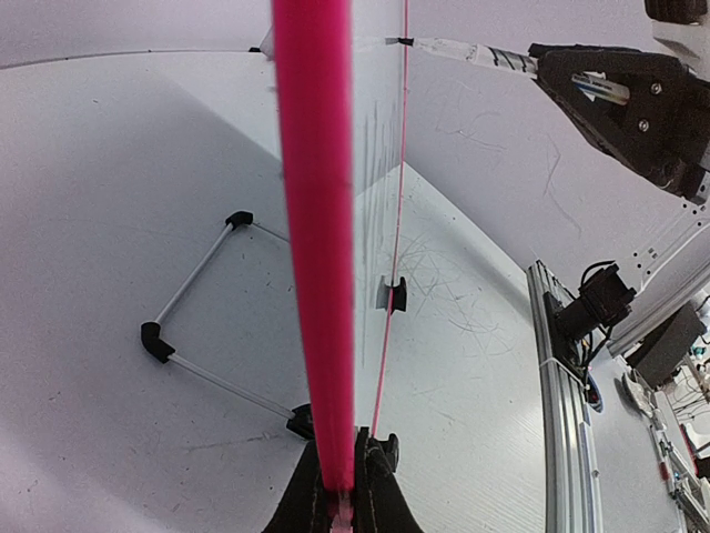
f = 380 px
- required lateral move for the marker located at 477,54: Right.
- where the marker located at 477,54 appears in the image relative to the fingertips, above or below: Above.
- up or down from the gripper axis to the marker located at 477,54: Up.
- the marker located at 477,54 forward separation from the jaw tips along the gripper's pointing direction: 0.115 m.
